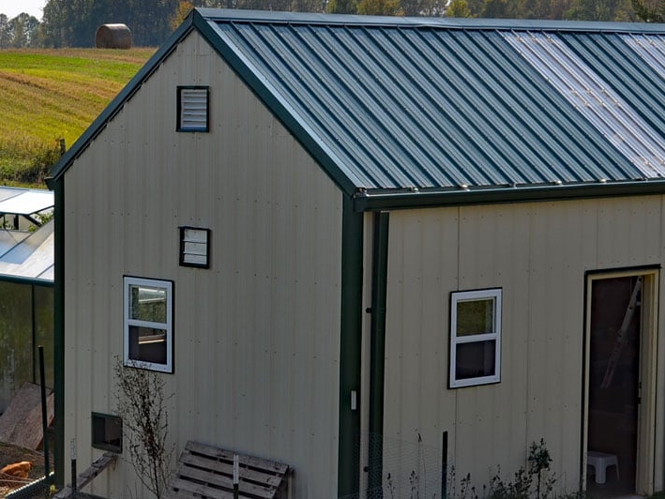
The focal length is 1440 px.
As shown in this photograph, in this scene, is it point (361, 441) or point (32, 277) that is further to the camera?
point (32, 277)

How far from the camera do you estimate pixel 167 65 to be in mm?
15434

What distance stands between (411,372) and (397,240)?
133 centimetres

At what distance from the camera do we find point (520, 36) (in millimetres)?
18072

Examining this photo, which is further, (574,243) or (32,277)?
(32,277)

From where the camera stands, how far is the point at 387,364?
14.1 meters

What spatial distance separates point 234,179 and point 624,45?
257 inches

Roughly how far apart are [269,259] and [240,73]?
191 centimetres

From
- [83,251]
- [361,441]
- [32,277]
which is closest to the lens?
[361,441]

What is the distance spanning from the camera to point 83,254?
1644 cm

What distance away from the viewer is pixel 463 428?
14.7 m

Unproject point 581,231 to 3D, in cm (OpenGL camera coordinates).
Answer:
(266, 19, -1542)

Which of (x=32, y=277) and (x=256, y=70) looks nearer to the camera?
(x=256, y=70)

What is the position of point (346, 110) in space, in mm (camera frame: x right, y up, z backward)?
(145, 1439, -14956)

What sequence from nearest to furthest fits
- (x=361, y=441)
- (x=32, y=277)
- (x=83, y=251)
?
(x=361, y=441) < (x=83, y=251) < (x=32, y=277)

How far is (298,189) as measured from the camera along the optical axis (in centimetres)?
1427

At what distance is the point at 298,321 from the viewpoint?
14.3 meters

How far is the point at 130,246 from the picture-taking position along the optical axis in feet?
52.3

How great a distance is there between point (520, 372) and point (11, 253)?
29.5 feet

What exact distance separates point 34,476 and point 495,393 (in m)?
6.14

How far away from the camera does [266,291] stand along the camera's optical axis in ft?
48.0

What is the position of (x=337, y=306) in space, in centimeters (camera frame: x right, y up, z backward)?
(5, -55, -1396)

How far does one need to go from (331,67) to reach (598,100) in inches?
138
